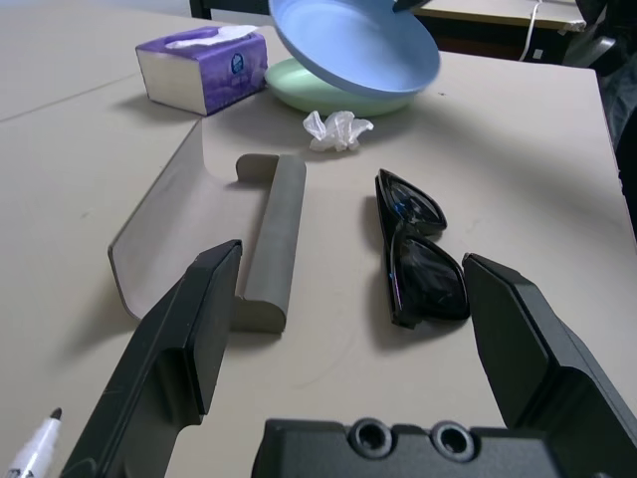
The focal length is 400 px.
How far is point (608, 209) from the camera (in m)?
0.315
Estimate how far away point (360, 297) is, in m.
0.240
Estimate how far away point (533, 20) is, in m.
0.860
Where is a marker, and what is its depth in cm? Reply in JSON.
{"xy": [34, 458], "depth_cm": 15.7}
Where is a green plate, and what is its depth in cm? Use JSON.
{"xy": [293, 82], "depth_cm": 48.6}
